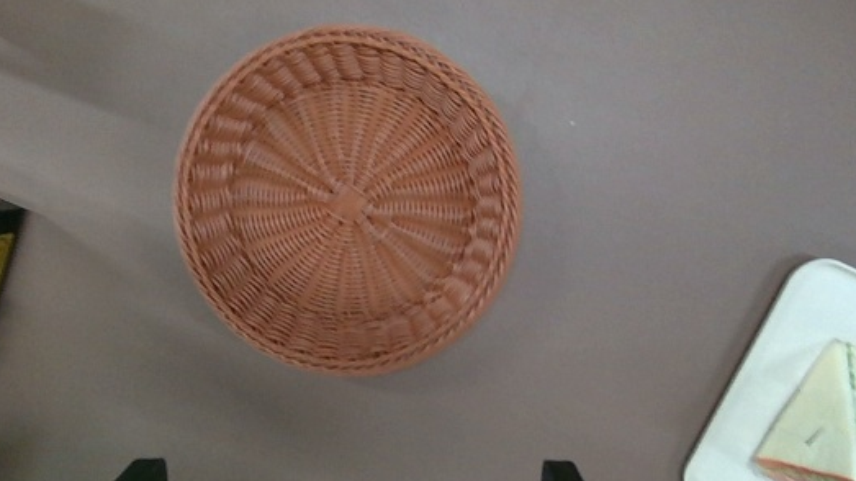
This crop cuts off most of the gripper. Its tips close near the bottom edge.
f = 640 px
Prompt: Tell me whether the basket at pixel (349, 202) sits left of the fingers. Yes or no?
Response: Yes

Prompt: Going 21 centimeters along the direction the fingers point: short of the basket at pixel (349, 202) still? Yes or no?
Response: Yes

